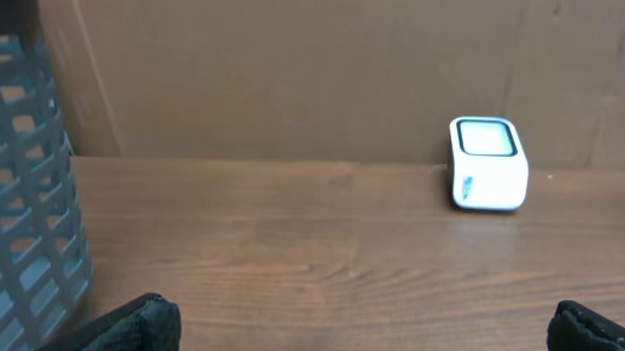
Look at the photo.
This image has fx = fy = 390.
Operator: In gripper-forward terms, how far away is the basket at 34,269 from the tips, in cm?
Robot: Roughly 14 centimeters.
Operator: Give me the side offset to the basket at 34,269, measured from the fingertips. Give it in cm.
Robot: Left 22 centimeters.
